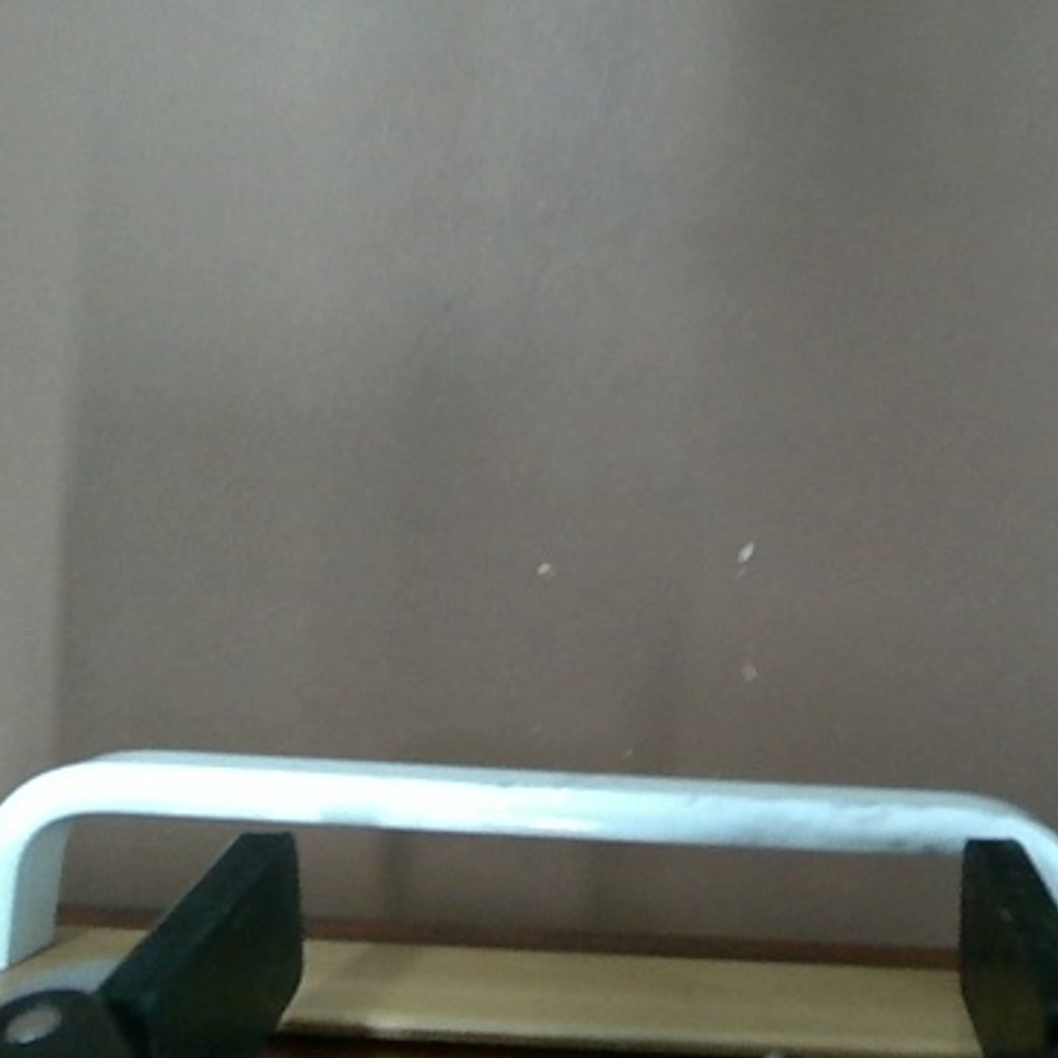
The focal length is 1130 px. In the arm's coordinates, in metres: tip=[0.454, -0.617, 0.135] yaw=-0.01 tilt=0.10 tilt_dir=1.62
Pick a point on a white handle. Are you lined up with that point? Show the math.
White handle: at (10, 908)
Spot straight below the gripper: (668, 700)
Error right in the picture ≈ -0.094 m
Error up in the picture ≈ -0.002 m
Picture right, in the arm's axes = (cos(yaw), sin(yaw)) = (cos(-0.01), sin(-0.01)) = (1.000, -0.010)
Picture up, in the arm's axes = (-sin(yaw), cos(yaw)) = (0.010, 1.000)
Move = error right × picture right + error up × picture up = -0.094 × (1.000, -0.010) + (-0.002) × (0.010, 1.000) = (-0.094, -0.001) m
Goal = tip + move = (0.454, -0.617) + (-0.094, -0.001) = (0.360, -0.618) m
Distance to move = √((-0.094)² + (-0.001)²) = 0.094 m
Lined up (within 0.02 m)? 0.094 ≥ 0.02, so no
